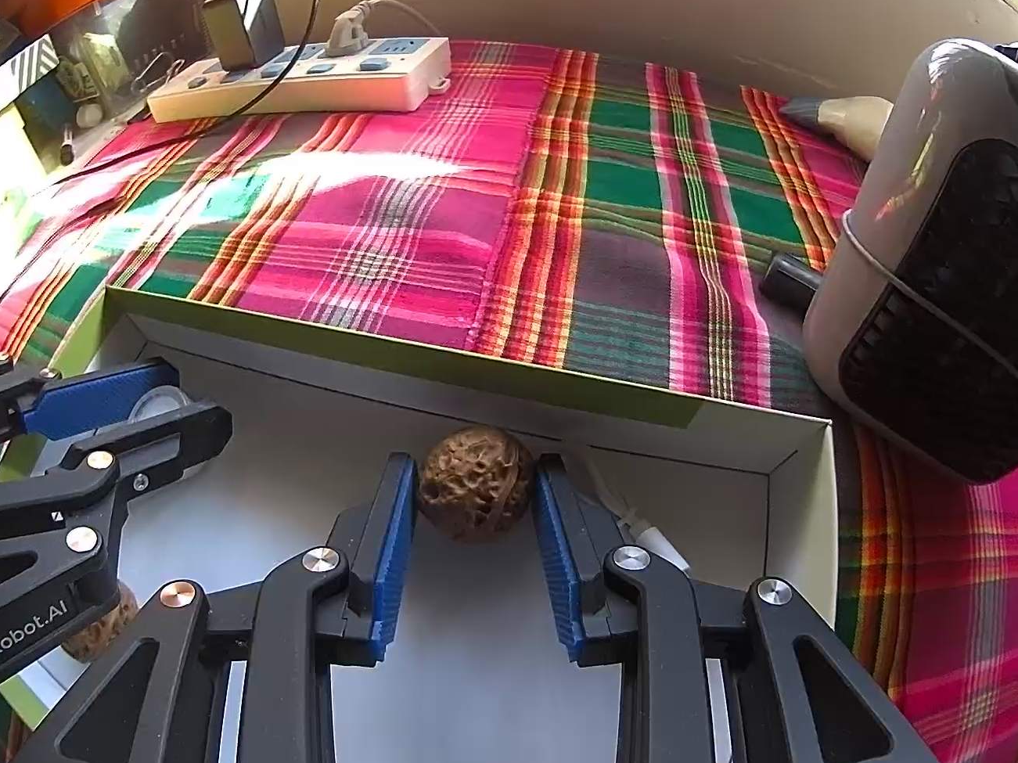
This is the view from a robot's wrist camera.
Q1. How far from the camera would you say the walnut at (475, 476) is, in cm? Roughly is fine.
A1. From the viewpoint of this photo, the walnut at (475, 476) is 11 cm away.

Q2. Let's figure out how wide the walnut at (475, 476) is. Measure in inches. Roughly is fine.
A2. Measured across, the walnut at (475, 476) comes to 1 in.

